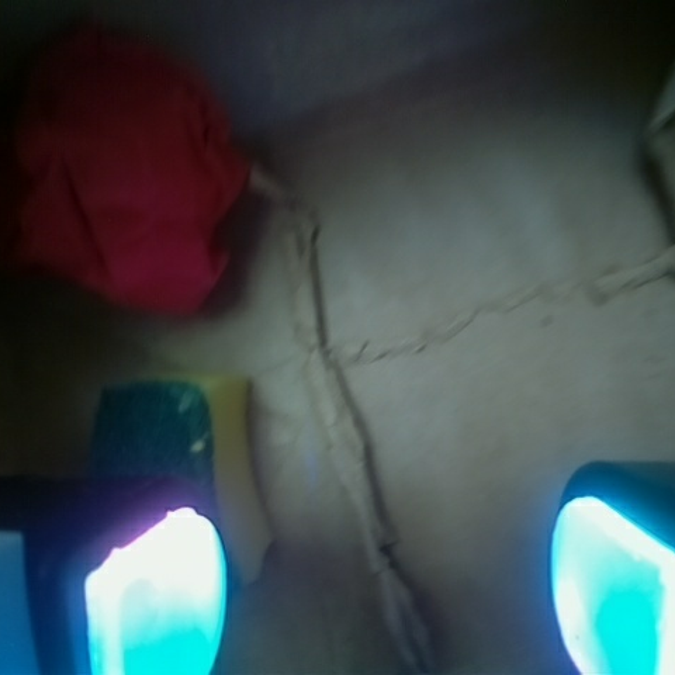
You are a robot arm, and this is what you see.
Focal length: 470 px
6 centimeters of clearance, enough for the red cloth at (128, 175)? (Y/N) Y.
